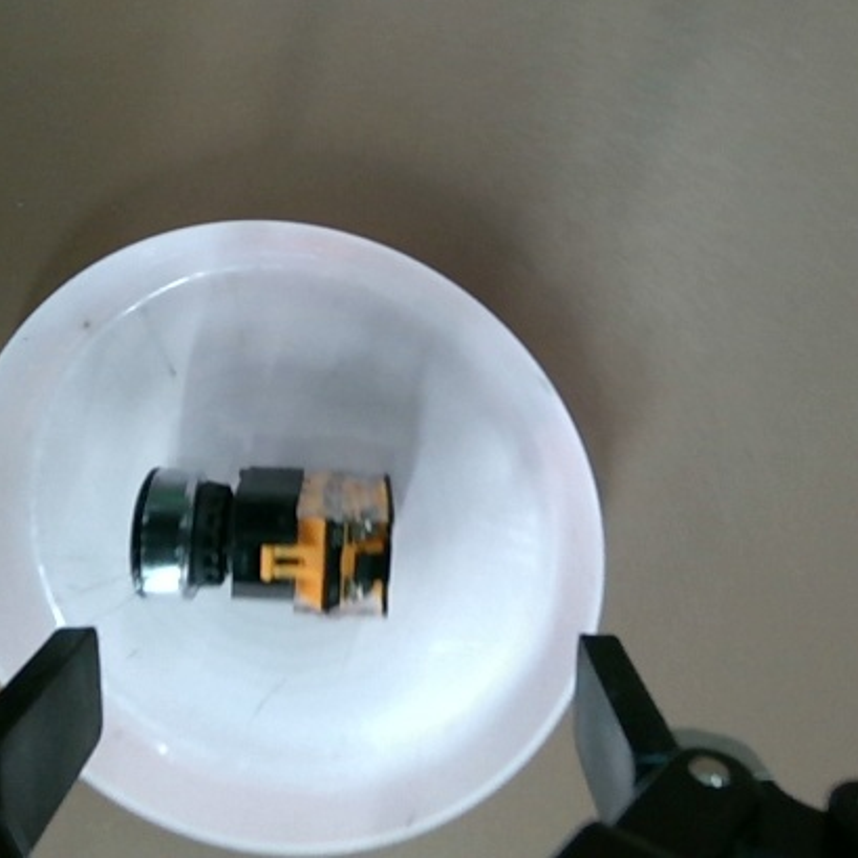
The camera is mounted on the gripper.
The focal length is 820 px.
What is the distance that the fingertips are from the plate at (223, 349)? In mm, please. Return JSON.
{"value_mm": 102}
